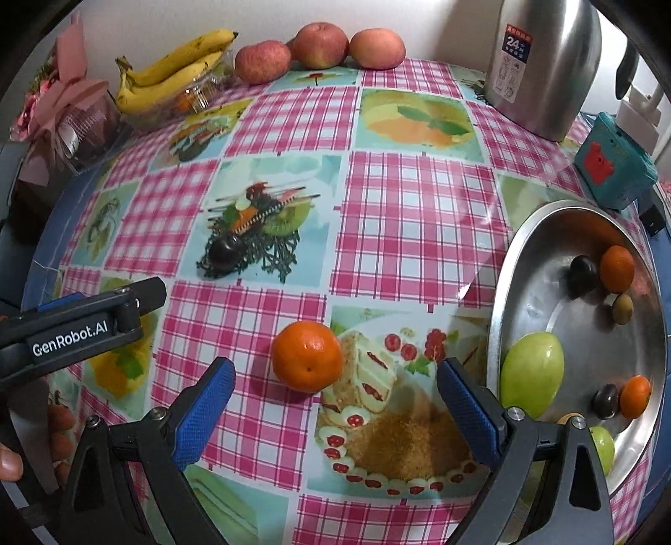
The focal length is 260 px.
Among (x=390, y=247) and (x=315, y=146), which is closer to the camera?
(x=390, y=247)

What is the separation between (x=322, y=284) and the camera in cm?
15.8

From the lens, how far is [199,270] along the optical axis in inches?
6.84

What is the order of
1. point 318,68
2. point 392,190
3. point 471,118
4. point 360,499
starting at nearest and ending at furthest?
point 360,499 → point 392,190 → point 471,118 → point 318,68

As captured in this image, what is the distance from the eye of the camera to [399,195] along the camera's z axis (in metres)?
0.172

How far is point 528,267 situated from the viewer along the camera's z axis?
13.1 cm

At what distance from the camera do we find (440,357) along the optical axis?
0.444ft

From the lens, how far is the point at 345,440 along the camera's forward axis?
4.99 inches

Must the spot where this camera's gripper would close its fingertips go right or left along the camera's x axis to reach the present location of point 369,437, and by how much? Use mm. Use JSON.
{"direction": "right", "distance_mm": 19}

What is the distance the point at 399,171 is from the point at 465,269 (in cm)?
9.0

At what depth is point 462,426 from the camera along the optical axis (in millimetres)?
81

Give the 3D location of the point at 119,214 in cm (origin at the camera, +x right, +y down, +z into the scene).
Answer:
(-25.6, -8.8, 21.7)

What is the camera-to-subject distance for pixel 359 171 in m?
0.184

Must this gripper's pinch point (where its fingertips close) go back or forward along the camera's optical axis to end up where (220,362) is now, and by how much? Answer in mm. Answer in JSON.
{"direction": "back", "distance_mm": 27}

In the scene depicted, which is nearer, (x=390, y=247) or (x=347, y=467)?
(x=347, y=467)

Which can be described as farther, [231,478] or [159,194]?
[159,194]

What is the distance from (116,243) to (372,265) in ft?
0.871

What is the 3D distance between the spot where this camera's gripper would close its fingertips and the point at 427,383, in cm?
5.4

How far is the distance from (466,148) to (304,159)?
5.67 inches

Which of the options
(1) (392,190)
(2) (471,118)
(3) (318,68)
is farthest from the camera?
(3) (318,68)

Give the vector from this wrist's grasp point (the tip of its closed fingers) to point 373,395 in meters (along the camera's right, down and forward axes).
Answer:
(0.021, 0.024, 0.005)

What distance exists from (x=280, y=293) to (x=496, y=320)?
12.5cm

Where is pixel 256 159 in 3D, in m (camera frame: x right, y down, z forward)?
(-0.070, -0.116, 0.203)

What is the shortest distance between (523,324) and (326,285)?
0.430ft

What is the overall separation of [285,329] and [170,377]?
0.106 m

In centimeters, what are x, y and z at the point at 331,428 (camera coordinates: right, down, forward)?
(-0.1, 7.9, 13.0)

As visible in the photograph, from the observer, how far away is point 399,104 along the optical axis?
0.688 feet
